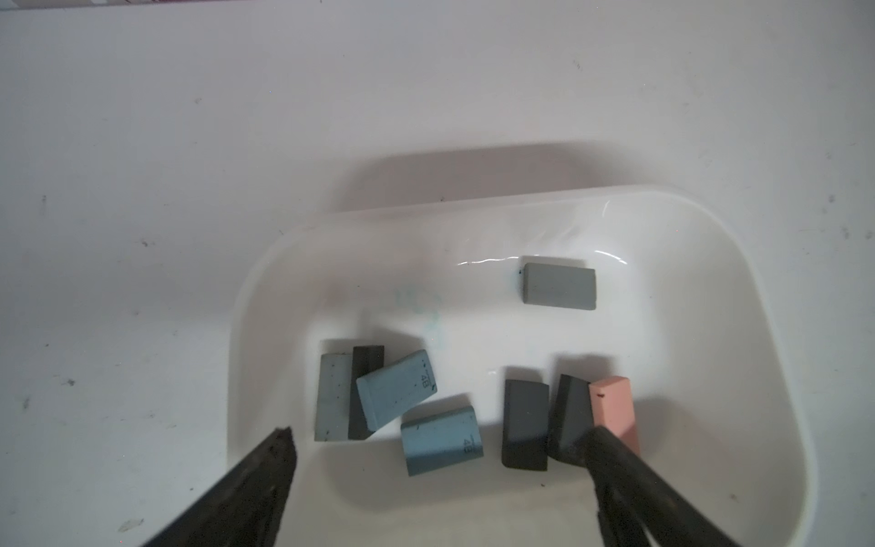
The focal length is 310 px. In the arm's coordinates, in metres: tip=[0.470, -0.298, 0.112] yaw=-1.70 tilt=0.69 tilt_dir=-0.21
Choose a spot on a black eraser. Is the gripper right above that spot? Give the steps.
Black eraser: pixel (527, 395)
Spot straight below the gripper: (425, 394)
Offset right in the image ≈ 0.060 m
Offset up in the image ≈ -0.001 m
Image right, in the arm's axes = (cos(yaw), sin(yaw)) = (cos(-1.70), sin(-1.70)) = (-0.129, -0.992)
Image up, in the arm's axes = (-sin(yaw), cos(yaw)) = (0.992, -0.129)
Move = offset right × image right + offset up × image up = 0.060 × (-0.129, -0.992) + (-0.001) × (0.992, -0.129) = (-0.009, -0.059) m
Goal = tip + move = (0.470, -0.298) + (-0.009, -0.059) = (0.461, -0.357) m
Length of the move = √((-0.009)² + (-0.059)²) = 0.060 m
Lined up (within 0.02 m)? 0.060 ≥ 0.02, so no
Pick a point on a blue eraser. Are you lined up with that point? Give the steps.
Blue eraser: pixel (442, 441)
Spot straight below the gripper: (425, 394)
Offset right in the image ≈ 0.009 m
Offset up in the image ≈ -0.024 m
Image right, in the arm's axes = (cos(yaw), sin(yaw)) = (cos(-1.70), sin(-1.70)) = (-0.129, -0.992)
Image up, in the arm's axes = (-sin(yaw), cos(yaw)) = (0.992, -0.129)
Move = offset right × image right + offset up × image up = 0.009 × (-0.129, -0.992) + (-0.024) × (0.992, -0.129) = (-0.025, -0.006) m
Goal = tip + move = (0.470, -0.298) + (-0.025, -0.006) = (0.445, -0.304) m
Length of the move = √((-0.025)² + (-0.006)²) = 0.026 m
Lined up (within 0.02 m)? 0.026 ≥ 0.02, so no
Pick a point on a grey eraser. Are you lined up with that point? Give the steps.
Grey eraser: pixel (554, 286)
Spot straight below the gripper: (425, 394)
Offset right in the image ≈ 0.081 m
Offset up in the image ≈ 0.060 m
Image right, in the arm's axes = (cos(yaw), sin(yaw)) = (cos(-1.70), sin(-1.70)) = (-0.129, -0.992)
Image up, in the arm's axes = (-sin(yaw), cos(yaw)) = (0.992, -0.129)
Move = offset right × image right + offset up × image up = 0.081 × (-0.129, -0.992) + 0.060 × (0.992, -0.129) = (0.049, -0.088) m
Goal = tip + move = (0.470, -0.298) + (0.049, -0.088) = (0.519, -0.386) m
Length of the move = √(0.049² + (-0.088)²) = 0.101 m
Lined up (within 0.02 m)? 0.101 ≥ 0.02, so no
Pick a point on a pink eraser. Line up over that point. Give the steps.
Pink eraser: pixel (612, 390)
Spot straight below the gripper: (425, 394)
Offset right in the image ≈ 0.107 m
Offset up in the image ≈ 0.003 m
Image right, in the arm's axes = (cos(yaw), sin(yaw)) = (cos(-1.70), sin(-1.70)) = (-0.129, -0.992)
Image up, in the arm's axes = (-sin(yaw), cos(yaw)) = (0.992, -0.129)
Move = offset right × image right + offset up × image up = 0.107 × (-0.129, -0.992) + 0.003 × (0.992, -0.129) = (-0.011, -0.107) m
Goal = tip + move = (0.470, -0.298) + (-0.011, -0.107) = (0.459, -0.405) m
Length of the move = √((-0.011)² + (-0.107)²) = 0.108 m
Lined up before the move (within 0.02 m)? 0.108 ≥ 0.02, so no
